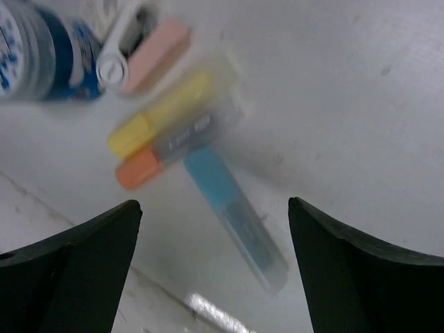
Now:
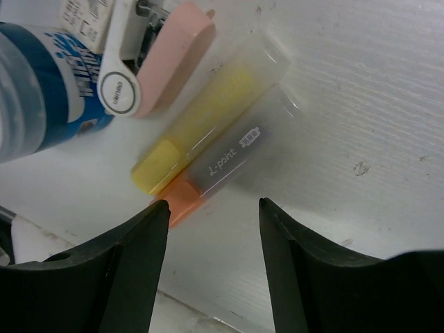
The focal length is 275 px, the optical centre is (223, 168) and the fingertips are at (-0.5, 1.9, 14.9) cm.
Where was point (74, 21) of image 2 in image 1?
[90, 15]
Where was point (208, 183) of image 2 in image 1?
[166, 154]
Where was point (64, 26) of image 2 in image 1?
[82, 17]
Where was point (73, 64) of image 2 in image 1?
[82, 45]
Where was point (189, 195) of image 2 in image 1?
[149, 162]
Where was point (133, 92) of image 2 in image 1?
[122, 73]
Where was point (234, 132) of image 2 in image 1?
[191, 118]
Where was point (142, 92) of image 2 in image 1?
[129, 74]
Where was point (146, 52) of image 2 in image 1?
[137, 47]
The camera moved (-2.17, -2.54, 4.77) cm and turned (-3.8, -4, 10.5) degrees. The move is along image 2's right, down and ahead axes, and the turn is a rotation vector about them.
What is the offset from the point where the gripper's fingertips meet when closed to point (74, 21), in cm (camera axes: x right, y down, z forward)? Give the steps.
In image 1: (90, 15)
Lens distortion: small
With the camera's turn undone = (90, 15) rotated by (3.8, 4, -10.5) degrees = (82, 22)
Shift in x = 82 - 74 = 8 px, too small to triangulate
Estimated depth ≈ 14.2 cm
Right of the camera ≈ -7.8 cm
Down from the camera ≈ -7.7 cm
From the fingertips = (right, down, depth) - fingertips = (-7.8, -7.7, 14.2) - (-0.5, 1.9, 14.9) = (-7.3, -9.6, -0.7) cm
Would closing now pinch that exact spot? no
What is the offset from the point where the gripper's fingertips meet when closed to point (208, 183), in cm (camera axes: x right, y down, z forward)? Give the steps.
In image 1: (166, 154)
Lens distortion: small
With the camera's turn undone = (166, 154) rotated by (3.8, 4, -10.5) degrees = (182, 145)
Shift in y = 145 - 183 = -38 px
Pixels from centre = 145 - 168 = -23 px
Depth = (focal length · move down - pixels from centre · move ahead) / shift = (275 · (-2.54) - (-23) · 4.77) / (-38) = (-698.5 - (-109.71)) / (-38) = -588.79 / (-38) = 15.5 cm
Right of the camera = (x - centre x) · depth / focal length = (208 - 223) · 15.5 / 275 = -0.8 cm
Down from the camera = (y - centre y) · depth / focal length = (183 - 168) · 15.5 / 275 = 0.8 cm
From the fingertips = (right, down, depth) - fingertips = (-0.8, 0.8, 15.5) - (-0.5, 1.9, 14.9) = (-0.3, -1.1, 0.6) cm
Would closing now pinch that exact spot? maybe
